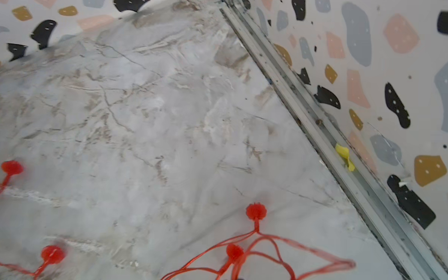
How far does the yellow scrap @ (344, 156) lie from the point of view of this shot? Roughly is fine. Roughly 31 cm.
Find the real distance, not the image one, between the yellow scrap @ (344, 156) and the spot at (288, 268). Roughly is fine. Roughly 16 cm.
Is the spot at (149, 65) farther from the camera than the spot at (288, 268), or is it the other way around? The spot at (149, 65).
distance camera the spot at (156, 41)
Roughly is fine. Roughly 39 cm.
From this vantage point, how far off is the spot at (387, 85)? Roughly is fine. Roughly 24 cm.
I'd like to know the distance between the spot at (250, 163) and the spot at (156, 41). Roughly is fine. Roughly 24 cm.
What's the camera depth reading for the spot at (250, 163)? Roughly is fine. Roughly 28 cm.
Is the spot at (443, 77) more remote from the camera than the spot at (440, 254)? No.
